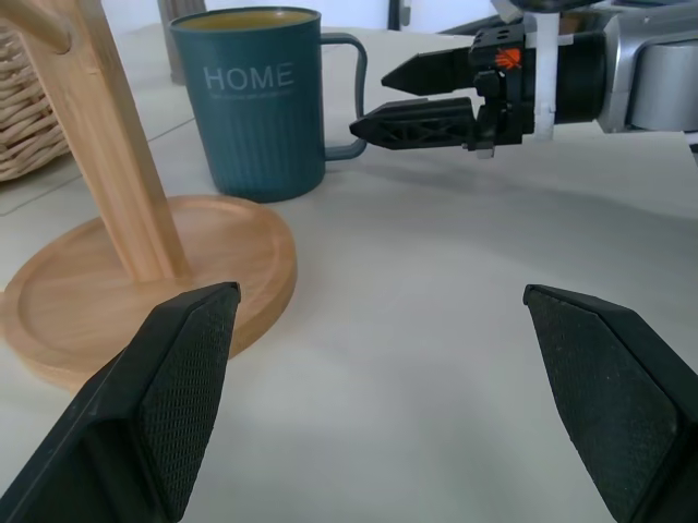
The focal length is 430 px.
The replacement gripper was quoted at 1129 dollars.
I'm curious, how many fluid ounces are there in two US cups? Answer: Two US cups hold 16 US fluid ounces.
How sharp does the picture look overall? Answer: Slightly soft and hazy
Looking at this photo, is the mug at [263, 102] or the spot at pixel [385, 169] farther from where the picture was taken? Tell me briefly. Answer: That's the spot at pixel [385, 169].
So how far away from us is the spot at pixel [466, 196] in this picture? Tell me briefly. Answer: Close to 10.4 inches.
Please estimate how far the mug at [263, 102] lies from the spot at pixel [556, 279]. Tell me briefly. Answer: ~6.8 inches
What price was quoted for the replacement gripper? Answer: The replacement gripper was quoted at 1129 dollars.
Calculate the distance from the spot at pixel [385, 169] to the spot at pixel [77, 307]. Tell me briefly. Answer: Straight line: 7.9 inches.
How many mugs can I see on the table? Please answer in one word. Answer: One
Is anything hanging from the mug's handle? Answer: No, nothing is hanging from the handle.
